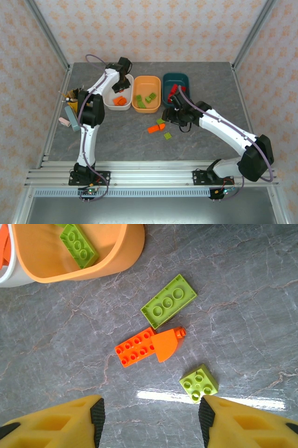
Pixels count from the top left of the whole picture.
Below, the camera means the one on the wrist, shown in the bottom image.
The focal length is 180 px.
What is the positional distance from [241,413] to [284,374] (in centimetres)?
15.5

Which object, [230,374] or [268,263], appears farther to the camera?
[230,374]

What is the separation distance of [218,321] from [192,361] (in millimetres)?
57

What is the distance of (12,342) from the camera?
1.195 ft

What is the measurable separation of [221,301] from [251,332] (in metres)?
0.047

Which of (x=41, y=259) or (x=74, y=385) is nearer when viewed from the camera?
(x=41, y=259)

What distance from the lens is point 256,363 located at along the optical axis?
0.194 m

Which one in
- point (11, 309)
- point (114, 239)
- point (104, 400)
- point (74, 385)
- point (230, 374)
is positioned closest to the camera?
point (230, 374)

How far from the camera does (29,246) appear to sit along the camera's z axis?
230 mm

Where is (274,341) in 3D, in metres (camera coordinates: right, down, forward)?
(0.126, 0.007, 0.185)

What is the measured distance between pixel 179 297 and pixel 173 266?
0.039 m

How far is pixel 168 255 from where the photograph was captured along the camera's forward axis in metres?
0.216

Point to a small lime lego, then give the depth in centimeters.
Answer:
(199, 384), 20.3 centimeters

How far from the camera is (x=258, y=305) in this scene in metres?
0.186

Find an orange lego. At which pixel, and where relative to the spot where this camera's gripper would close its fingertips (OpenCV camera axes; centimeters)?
(149, 346), offset (-0.2, -2.0, 13.4)

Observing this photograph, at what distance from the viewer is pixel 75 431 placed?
0.198 ft

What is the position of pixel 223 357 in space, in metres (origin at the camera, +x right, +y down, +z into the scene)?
(0.083, 0.027, 0.207)

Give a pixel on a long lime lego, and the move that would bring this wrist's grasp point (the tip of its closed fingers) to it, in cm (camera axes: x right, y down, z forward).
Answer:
(168,307), offset (2.0, -6.7, 12.2)

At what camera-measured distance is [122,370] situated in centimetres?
26.5

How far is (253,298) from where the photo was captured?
187 millimetres
